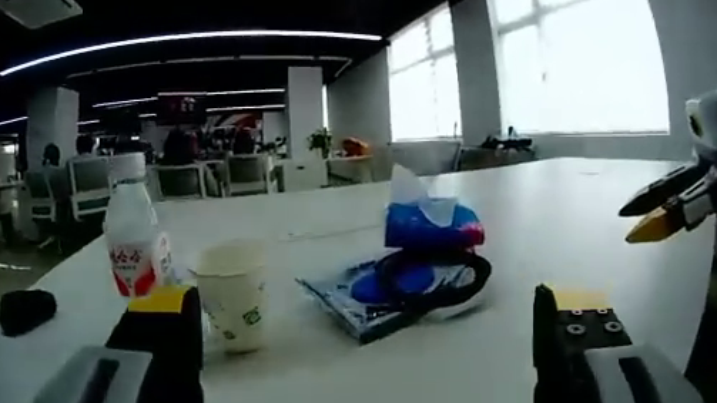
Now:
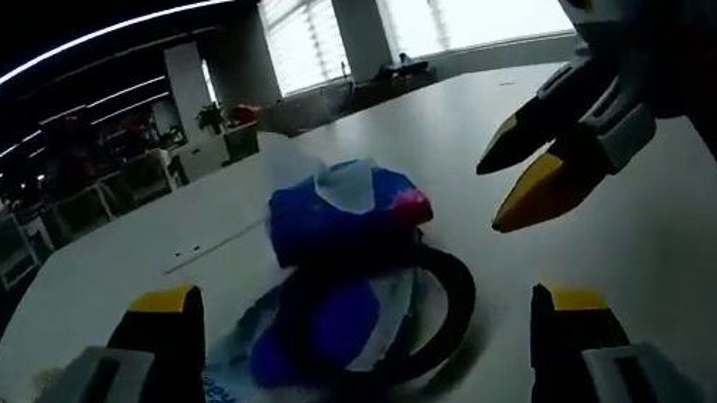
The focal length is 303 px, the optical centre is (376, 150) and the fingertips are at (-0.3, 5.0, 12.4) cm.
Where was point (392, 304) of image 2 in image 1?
[442, 276]
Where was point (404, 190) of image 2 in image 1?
[471, 221]
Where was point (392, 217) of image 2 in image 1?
[459, 234]
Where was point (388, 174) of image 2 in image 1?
[464, 209]
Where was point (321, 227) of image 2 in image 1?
[416, 228]
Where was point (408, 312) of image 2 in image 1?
[451, 279]
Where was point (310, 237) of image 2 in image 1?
[408, 232]
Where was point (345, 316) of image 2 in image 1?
[415, 277]
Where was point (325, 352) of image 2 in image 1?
[400, 288]
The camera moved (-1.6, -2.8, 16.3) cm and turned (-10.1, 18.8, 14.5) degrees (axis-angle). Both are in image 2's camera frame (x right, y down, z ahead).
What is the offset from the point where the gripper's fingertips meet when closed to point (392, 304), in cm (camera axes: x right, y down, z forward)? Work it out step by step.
Match in image 1: (442, 276)
Lens distortion: significant, but it mostly cancels in the depth
Corrected for the turn = (442, 276) rotated by (10.1, -18.8, -14.5) degrees = (362, 208)
Parallax in y = 208 - 304 = -96 px
Pixels from centre = 208 - 150 = 58 px
Depth = (focal length × move down - pixels from centre × move ahead) / parallax = (303 × (-2.8) - 58 × 16.3) / (-96) = (-848.4 - 945.4) / (-96) = -1793.8 / (-96) = 18.7 cm
Right of the camera ≈ 1.1 cm
Down from the camera ≈ 10.5 cm
From the fingertips = (right, down, depth) - fingertips = (1.1, 10.5, 18.7) - (-0.3, 5.0, 12.4) = (1.4, 5.5, 6.3) cm
Between the fingers? no
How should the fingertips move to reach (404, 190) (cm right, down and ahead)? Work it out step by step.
Match in image 1: (471, 221)
Lens distortion: too large to triangulate
Estimated depth ≈ 25.7 cm
Right of the camera = (x - centre x) × depth / focal length = (404 - 376) × 25.7 / 303 = 2.4 cm
Down from the camera = (y - centre y) × depth / focal length = (190 - 150) × 25.7 / 303 = 3.4 cm
From the fingertips = (right, down, depth) - fingertips = (2.4, 3.4, 25.7) - (-0.3, 5.0, 12.4) = (2.7, -1.6, 13.3) cm
Between the fingers? no
